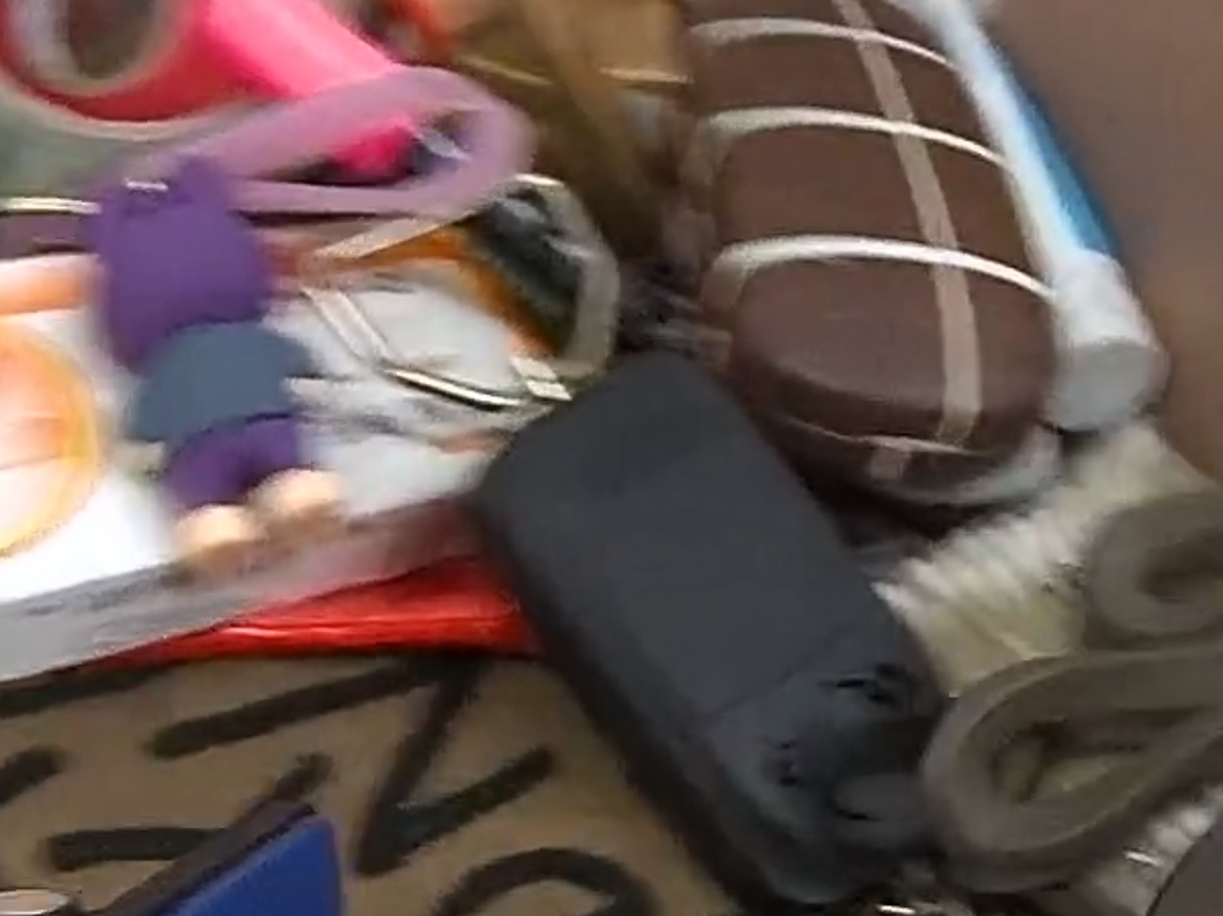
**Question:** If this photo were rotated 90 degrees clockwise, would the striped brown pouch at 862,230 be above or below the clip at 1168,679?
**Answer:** above

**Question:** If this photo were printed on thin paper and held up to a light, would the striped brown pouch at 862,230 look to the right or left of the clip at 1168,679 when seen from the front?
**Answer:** left

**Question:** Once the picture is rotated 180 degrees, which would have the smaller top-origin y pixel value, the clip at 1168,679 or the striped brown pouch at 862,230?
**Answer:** the clip

